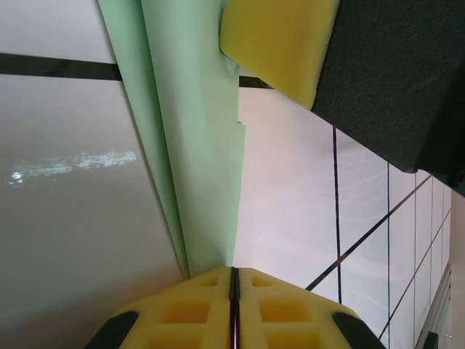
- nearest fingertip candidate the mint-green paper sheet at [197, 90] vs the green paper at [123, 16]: the mint-green paper sheet
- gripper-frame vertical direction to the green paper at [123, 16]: up
